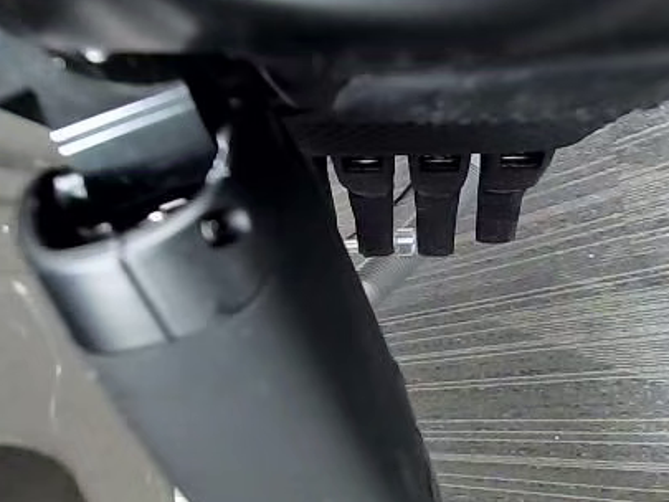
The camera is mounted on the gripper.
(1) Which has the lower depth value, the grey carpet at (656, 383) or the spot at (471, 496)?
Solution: the grey carpet at (656, 383)
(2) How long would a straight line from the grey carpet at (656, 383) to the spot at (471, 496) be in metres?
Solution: about 0.321 metres
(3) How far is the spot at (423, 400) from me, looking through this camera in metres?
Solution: about 0.761 metres
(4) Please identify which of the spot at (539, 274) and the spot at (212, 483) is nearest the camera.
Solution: the spot at (212, 483)
